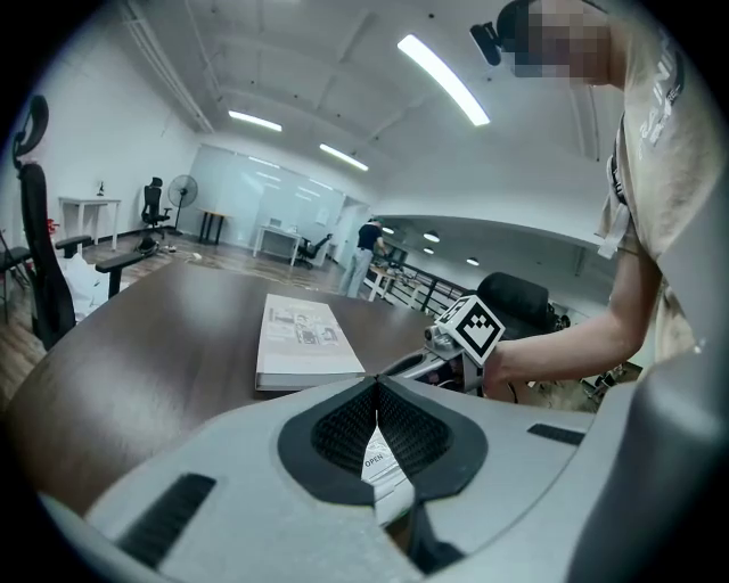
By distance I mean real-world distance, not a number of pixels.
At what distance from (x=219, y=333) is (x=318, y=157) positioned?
17.339 feet

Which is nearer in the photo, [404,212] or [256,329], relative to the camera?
[256,329]

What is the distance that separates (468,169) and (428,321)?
3.270 m

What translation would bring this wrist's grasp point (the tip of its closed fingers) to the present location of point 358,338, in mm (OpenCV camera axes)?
(-41, 76, 349)

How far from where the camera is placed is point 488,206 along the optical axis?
7.396ft

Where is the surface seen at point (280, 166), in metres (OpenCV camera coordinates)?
(-2.294, -3.203, 3.571)

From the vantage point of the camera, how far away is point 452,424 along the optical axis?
53 mm

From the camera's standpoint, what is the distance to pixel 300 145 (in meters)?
3.544

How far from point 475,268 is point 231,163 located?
6.767 metres

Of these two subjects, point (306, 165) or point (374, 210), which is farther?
point (374, 210)

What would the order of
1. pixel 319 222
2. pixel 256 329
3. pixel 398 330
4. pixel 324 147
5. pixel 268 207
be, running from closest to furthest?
1. pixel 256 329
2. pixel 398 330
3. pixel 324 147
4. pixel 268 207
5. pixel 319 222

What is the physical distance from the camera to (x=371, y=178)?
4.675 meters

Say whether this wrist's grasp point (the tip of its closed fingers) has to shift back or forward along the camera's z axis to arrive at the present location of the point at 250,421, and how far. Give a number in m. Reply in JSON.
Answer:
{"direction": "back", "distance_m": 0.060}

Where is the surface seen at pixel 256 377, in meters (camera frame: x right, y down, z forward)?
(-0.155, 0.118, 0.197)

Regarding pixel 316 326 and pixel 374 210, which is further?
pixel 374 210

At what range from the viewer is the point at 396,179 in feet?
14.228

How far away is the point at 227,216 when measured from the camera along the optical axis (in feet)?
10.683

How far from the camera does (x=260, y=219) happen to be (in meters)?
3.837

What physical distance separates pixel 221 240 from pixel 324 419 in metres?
5.343

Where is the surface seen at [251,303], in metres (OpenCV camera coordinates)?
(-0.315, 0.032, 0.404)

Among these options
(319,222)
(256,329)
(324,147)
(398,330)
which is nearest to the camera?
(256,329)

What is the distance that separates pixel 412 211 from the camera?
3.709 metres

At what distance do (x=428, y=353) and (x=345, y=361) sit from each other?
0.469ft

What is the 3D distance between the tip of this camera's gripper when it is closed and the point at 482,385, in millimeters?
176

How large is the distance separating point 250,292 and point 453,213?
3308 mm

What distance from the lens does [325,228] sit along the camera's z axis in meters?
4.714

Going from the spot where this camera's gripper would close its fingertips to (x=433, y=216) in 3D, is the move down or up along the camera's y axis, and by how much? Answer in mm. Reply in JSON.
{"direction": "up", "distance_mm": 1582}
